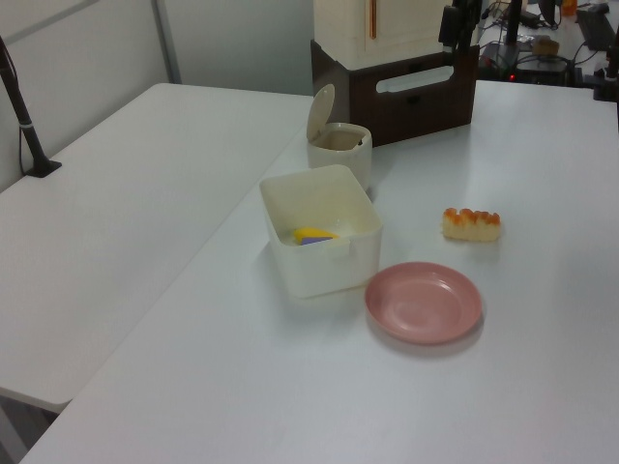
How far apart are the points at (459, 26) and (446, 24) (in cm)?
3.7
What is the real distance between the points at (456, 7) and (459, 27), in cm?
3.4
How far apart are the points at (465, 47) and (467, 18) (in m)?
0.098
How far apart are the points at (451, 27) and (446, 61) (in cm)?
6.6
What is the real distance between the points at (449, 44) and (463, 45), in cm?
11.9
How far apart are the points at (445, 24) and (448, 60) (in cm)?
6.7
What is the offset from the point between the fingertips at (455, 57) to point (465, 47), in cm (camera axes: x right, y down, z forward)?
2.6, -2.6, 2.5
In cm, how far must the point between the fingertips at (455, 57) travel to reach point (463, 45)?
4.5
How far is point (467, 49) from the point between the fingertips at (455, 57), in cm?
4.5
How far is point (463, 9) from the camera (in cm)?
101.0
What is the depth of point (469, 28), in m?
1.097
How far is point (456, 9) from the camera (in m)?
0.985
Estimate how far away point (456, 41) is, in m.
1.024
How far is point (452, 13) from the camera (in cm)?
98.7
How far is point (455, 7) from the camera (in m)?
1.007
